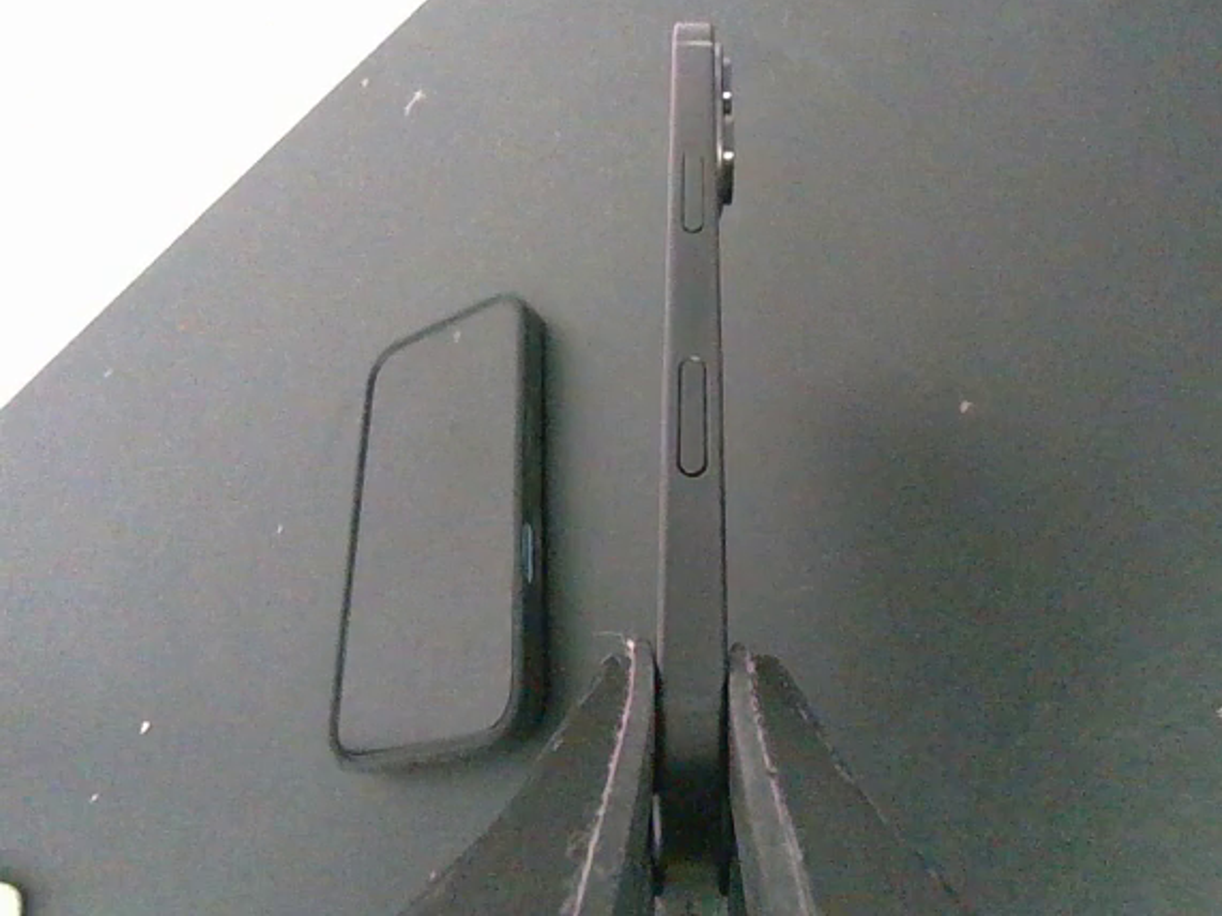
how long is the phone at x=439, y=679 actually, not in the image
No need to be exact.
~6 inches
